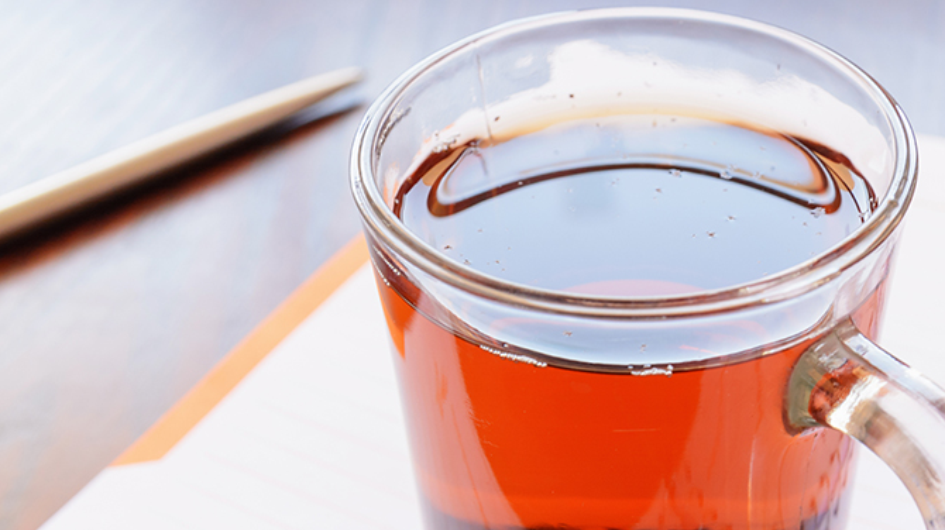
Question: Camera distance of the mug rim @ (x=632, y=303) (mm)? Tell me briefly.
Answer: Roughly 169 mm.

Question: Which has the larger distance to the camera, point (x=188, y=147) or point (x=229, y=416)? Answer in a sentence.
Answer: Point (x=188, y=147) is more distant.

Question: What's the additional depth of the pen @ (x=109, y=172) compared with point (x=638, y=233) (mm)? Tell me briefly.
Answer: 117 mm farther.

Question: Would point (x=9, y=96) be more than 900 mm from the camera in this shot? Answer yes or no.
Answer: no

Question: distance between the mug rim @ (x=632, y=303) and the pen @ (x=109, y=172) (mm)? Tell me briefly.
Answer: Roughly 211 mm in a straight line.

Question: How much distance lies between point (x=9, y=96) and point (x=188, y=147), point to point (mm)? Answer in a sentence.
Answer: The distance is about 69 mm.

